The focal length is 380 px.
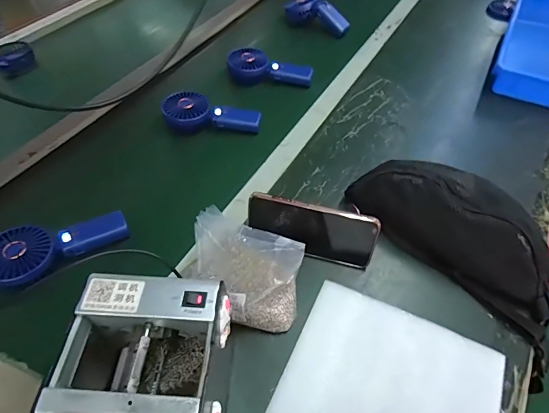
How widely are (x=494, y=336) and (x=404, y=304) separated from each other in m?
0.108

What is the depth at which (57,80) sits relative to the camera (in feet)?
3.019

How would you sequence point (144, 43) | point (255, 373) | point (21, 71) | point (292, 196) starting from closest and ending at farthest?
point (255, 373)
point (292, 196)
point (21, 71)
point (144, 43)

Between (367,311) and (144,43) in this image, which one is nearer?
(367,311)

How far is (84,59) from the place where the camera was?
982mm

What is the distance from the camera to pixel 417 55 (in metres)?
0.847

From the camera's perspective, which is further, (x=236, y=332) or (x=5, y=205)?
(x=5, y=205)

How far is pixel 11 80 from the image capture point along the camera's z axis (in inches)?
33.13

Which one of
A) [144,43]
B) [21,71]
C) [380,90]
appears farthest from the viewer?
[144,43]

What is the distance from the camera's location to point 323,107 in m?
0.729

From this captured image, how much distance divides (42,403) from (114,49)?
100.9 centimetres

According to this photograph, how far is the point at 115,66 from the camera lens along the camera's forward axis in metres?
1.056

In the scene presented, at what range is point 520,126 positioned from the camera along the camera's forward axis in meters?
0.704

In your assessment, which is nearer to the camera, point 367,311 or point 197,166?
point 367,311

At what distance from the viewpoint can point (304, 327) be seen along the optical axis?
17.63 inches

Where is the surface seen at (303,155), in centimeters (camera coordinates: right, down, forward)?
(5.1, -8.8, 64.8)

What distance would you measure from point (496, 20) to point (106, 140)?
0.966 m

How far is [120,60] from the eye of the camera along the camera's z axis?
106.8 centimetres

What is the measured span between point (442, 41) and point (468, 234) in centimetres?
59.9

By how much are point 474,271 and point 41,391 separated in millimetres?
485

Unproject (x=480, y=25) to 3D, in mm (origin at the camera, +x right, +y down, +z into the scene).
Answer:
(496, -434, 905)

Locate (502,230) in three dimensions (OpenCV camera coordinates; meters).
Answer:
(0.283, 0.029, 0.466)

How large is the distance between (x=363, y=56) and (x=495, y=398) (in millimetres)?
702
